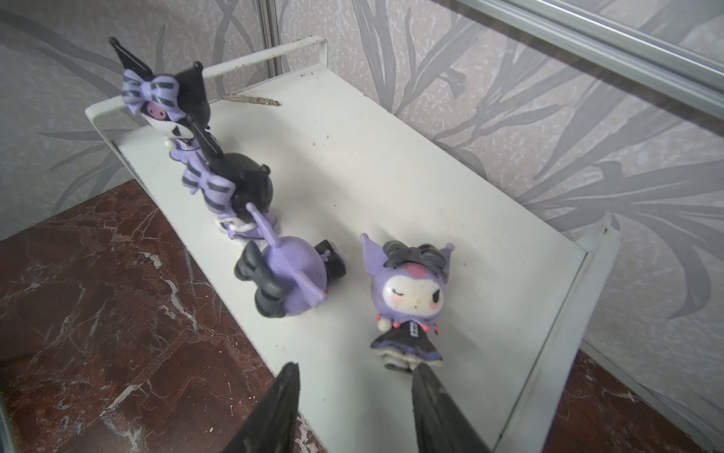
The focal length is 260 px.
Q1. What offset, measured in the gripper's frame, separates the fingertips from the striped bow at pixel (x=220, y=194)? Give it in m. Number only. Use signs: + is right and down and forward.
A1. [-0.057, -0.049, +0.045]

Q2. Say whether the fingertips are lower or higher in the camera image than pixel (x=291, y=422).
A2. higher

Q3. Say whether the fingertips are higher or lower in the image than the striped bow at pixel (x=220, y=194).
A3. lower

